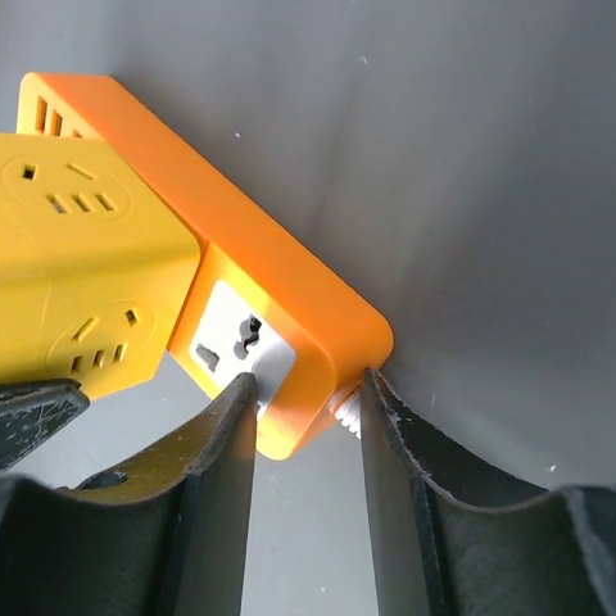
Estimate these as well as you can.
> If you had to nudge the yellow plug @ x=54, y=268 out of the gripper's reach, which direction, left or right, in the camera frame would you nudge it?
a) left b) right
a)
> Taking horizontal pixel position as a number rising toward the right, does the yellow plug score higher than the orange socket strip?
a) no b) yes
a)
